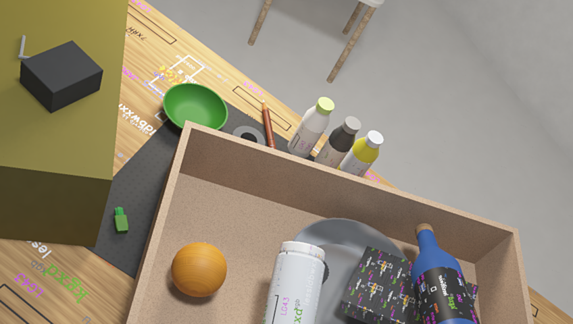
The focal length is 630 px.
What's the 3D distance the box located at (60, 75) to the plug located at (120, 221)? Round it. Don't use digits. twenty-five centimetres
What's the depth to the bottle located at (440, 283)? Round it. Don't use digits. eighty-eight centimetres
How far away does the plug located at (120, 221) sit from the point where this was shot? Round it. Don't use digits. ninety-four centimetres
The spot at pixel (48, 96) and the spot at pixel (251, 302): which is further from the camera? the spot at pixel (251, 302)
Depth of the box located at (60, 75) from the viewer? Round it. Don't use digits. eighty-one centimetres
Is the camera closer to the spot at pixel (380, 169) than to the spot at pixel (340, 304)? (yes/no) no
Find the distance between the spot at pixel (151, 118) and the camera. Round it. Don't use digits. one hundred ten centimetres
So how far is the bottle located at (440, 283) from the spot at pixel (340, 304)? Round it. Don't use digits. sixteen centimetres
